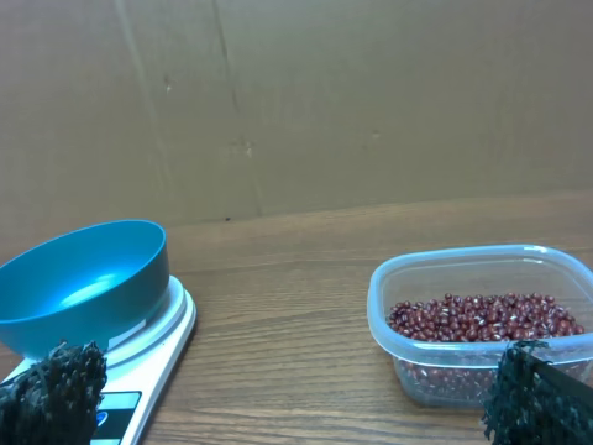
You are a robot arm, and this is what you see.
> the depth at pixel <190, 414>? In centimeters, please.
32.2 centimeters
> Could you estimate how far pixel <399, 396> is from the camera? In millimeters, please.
303 millimeters
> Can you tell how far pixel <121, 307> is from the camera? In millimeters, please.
330 millimeters
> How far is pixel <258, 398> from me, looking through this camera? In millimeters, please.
324 millimeters
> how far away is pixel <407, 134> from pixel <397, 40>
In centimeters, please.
12.4 centimeters
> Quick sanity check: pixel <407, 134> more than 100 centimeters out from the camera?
nope
